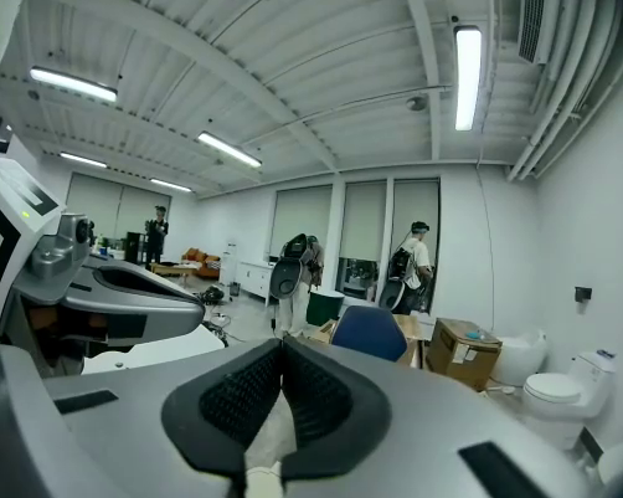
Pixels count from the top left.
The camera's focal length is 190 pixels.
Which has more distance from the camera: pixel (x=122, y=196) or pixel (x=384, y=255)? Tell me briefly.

That would be pixel (x=122, y=196).

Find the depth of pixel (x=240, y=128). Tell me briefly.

Estimated at 2.60 m.

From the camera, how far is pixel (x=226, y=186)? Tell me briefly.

About 5.20 m from the camera.

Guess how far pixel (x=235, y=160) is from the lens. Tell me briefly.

3.65 m.

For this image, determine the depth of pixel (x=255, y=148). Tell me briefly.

Pixel (x=255, y=148) sits about 3.21 m away.

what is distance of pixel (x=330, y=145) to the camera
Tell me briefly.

3.03 m.

